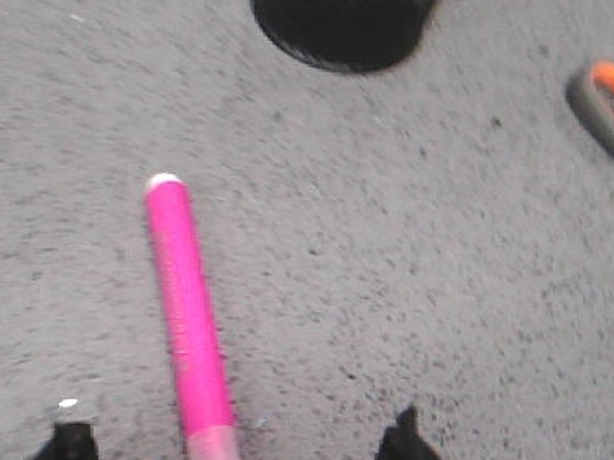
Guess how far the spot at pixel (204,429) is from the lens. Looks like 23.9 cm.
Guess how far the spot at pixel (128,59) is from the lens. Looks like 33.1 cm.
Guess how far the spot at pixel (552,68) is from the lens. Looks like 39.2 cm.
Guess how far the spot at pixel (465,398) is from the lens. Looks like 28.1 cm.
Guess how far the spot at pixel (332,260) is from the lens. Looks like 30.0 cm.
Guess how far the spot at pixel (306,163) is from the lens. Looks like 32.3 cm.
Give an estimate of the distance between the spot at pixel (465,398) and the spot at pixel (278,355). Best guess: 6.6 cm.
